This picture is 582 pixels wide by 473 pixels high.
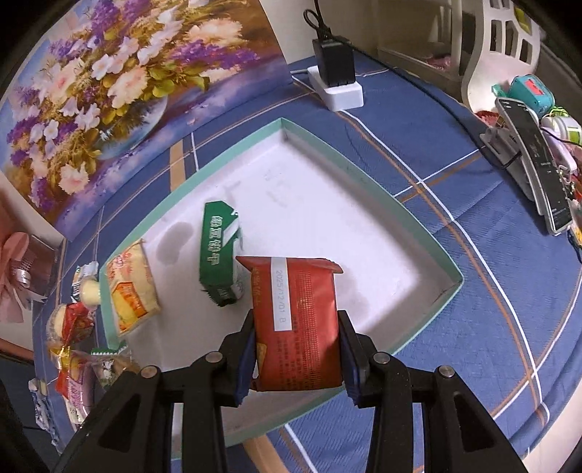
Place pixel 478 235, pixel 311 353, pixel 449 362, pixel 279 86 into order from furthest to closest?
1. pixel 279 86
2. pixel 478 235
3. pixel 449 362
4. pixel 311 353

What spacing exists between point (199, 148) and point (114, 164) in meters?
0.183

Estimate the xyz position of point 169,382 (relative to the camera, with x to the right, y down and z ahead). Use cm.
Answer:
(-4.7, 4.7, 6.4)

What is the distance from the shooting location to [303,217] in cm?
19.1

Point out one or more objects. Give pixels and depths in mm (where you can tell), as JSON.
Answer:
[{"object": "remote", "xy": [538, 160]}, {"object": "tray", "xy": [449, 262], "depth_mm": 122}, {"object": "red snack packet", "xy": [296, 324], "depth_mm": 100}]

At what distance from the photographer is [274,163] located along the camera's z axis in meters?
0.223

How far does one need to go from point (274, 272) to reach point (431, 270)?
115 mm

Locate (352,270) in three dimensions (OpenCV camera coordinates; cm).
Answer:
(4.3, 1.1, 16.4)

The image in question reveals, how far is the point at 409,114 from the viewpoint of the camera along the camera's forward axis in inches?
8.45

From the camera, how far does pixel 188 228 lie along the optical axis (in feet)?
0.719

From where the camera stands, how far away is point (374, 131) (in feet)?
0.700

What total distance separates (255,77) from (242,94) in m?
0.037

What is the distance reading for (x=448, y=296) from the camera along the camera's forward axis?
119mm

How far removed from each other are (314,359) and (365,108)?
28.8 cm

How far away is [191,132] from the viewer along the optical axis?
0.308 meters

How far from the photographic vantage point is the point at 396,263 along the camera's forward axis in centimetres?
15.6

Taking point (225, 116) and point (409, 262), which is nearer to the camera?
point (409, 262)

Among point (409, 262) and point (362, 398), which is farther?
point (409, 262)
